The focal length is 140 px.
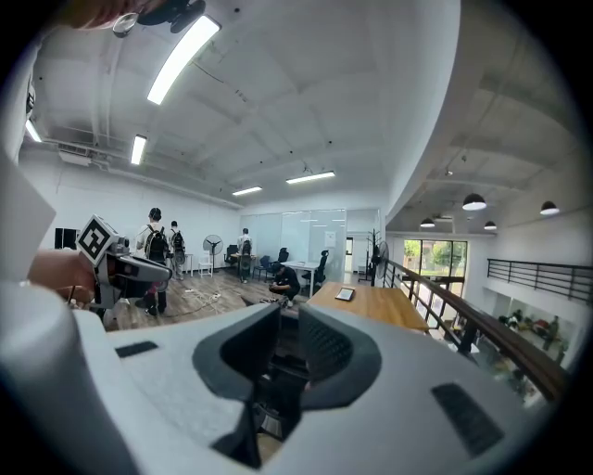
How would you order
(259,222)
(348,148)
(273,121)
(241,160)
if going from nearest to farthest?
(273,121), (348,148), (241,160), (259,222)

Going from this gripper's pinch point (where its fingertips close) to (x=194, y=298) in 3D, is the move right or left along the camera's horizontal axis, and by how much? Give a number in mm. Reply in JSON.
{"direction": "left", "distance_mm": 2010}

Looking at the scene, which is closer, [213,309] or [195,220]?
[213,309]

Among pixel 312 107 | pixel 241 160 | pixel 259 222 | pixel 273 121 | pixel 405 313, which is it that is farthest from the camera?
pixel 259 222

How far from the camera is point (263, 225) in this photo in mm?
5024

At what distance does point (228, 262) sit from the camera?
502.7 centimetres

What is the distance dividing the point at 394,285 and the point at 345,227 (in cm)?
194.9

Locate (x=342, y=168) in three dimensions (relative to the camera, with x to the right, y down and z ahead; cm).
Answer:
(147.2, -197.9, 370.2)

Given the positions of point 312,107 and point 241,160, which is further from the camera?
point 241,160

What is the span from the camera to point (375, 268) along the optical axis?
2.69 m

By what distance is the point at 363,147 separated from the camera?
2760mm

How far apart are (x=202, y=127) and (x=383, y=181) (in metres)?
4.78

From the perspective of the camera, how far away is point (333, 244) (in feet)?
12.83

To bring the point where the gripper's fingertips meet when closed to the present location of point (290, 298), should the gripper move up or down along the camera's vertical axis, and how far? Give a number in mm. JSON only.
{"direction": "down", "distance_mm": 1189}

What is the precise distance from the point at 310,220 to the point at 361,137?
2601 millimetres

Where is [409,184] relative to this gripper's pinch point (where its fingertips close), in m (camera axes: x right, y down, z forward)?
(1.579, -0.753, 1.378)

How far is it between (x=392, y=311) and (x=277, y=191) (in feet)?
15.46

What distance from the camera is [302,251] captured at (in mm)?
4280

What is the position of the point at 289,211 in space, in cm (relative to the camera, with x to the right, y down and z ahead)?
(-7.6, -81.0, 458.8)

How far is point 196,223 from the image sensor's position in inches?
167.42

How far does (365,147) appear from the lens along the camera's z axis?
108.02 inches

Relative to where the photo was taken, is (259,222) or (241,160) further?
(259,222)

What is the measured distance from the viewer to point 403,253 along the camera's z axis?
5.11m

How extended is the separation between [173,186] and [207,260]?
2.68 m

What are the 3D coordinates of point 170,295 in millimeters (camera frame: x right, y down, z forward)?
(-2559, 1244, 2253)

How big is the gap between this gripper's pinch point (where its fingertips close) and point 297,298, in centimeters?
336.6

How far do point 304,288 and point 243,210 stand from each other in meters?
3.91
